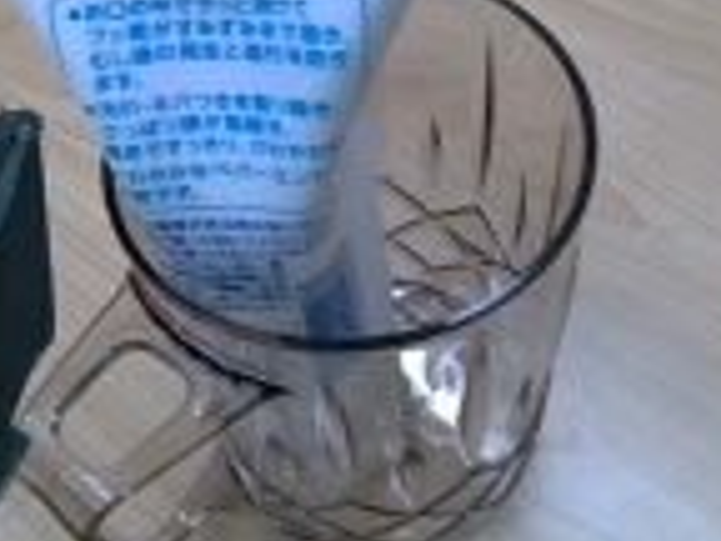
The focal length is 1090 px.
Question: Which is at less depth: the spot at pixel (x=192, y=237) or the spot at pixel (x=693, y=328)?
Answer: The spot at pixel (x=192, y=237)

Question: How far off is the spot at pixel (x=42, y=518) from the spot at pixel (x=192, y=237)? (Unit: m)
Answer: About 0.117 m

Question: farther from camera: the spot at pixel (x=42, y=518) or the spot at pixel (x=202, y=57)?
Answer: The spot at pixel (x=42, y=518)

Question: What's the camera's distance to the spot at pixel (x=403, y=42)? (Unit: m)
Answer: About 0.200 m

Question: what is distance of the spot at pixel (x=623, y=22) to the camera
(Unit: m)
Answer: About 0.313 m

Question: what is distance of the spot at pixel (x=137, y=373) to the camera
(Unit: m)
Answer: About 0.262 m

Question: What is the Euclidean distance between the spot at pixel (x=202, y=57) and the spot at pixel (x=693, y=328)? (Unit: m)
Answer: About 0.161 m

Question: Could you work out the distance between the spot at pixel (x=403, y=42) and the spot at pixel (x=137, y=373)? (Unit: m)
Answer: About 0.110 m

